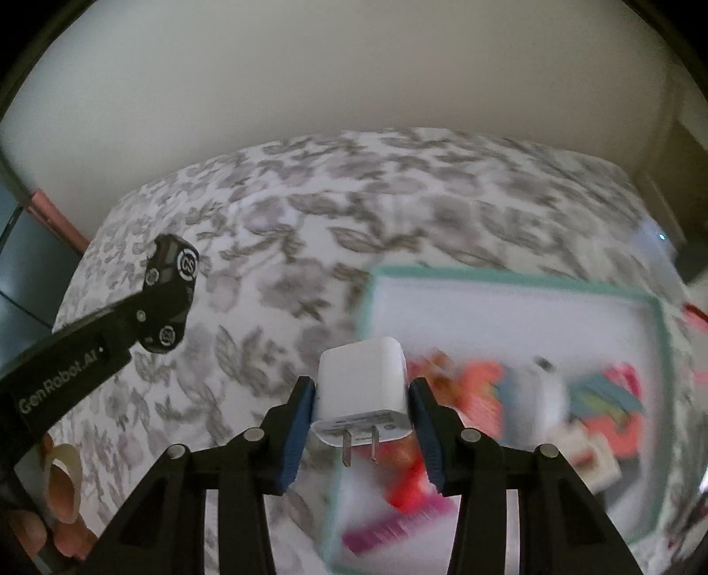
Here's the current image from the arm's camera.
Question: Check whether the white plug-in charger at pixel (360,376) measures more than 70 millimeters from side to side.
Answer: No.

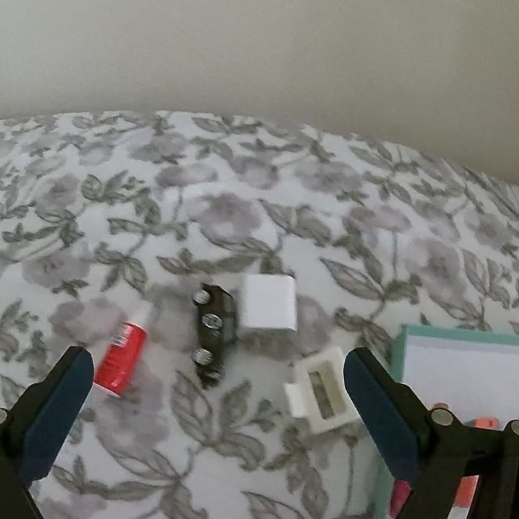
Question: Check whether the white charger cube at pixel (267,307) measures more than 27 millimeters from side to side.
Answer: Yes.

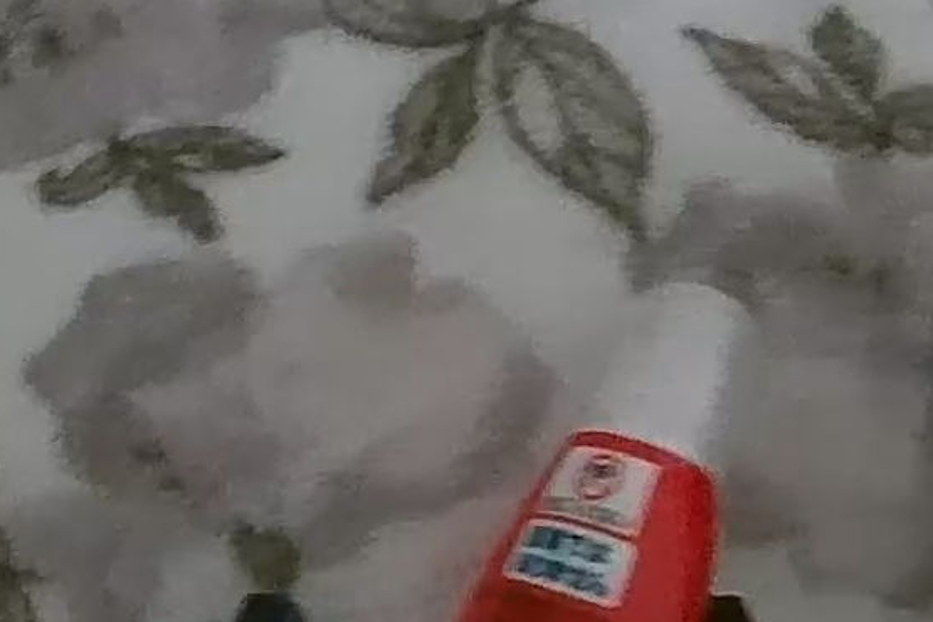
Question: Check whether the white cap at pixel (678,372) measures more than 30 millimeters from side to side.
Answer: No.

